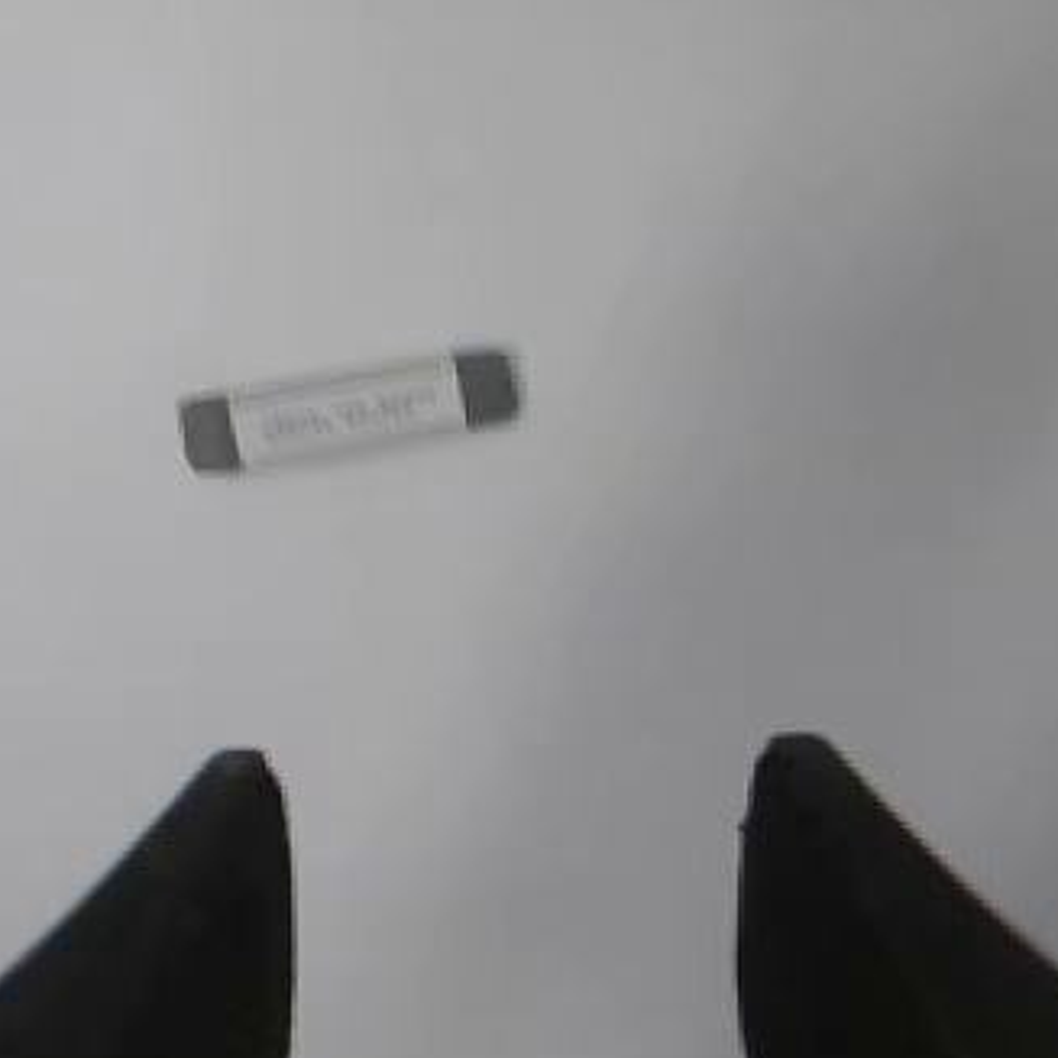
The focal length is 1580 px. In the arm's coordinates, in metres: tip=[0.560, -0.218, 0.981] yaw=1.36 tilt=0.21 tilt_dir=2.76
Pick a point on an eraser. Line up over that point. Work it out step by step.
Eraser: pixel (351, 415)
Where the gripper would land: (471, 438)
Offset right in the image ≈ -0.024 m
Offset up in the image ≈ 0.006 m
Image right, in the arm's axes = (cos(yaw), sin(yaw)) = (cos(1.36), sin(1.36)) = (0.209, 0.978)
Image up, in the arm's axes = (-sin(yaw), cos(yaw)) = (-0.978, 0.209)
Move = offset right × image right + offset up × image up = -0.024 × (0.209, 0.978) + 0.006 × (-0.978, 0.209) = (-0.011, -0.022) m
New position = tip + move = (0.560, -0.218) + (-0.011, -0.022) = (0.549, -0.240) m
Length of the move = √((-0.011)² + (-0.022)²) = 0.025 m
Lined up to begin with (within 0.02 m)? 0.025 ≥ 0.02, so no
